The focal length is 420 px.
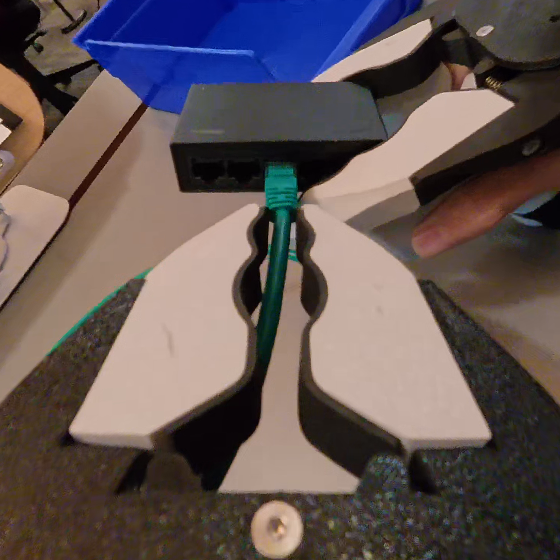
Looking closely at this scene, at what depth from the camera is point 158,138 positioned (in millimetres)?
444

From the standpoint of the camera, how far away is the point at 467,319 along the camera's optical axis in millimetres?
85

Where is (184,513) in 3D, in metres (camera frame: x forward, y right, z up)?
(0.053, -0.012, -0.028)

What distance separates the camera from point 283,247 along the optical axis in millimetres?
131

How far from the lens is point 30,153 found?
0.368 meters

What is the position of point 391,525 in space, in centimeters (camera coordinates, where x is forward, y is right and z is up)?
(5.2, 1.3, -2.9)

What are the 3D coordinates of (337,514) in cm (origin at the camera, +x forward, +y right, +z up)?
(5.3, 0.7, -2.8)

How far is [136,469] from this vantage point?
0.063 metres

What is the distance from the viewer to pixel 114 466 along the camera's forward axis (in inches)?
2.44

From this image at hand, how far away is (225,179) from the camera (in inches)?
6.40

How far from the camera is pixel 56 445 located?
6.4cm

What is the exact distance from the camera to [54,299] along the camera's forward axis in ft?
1.296
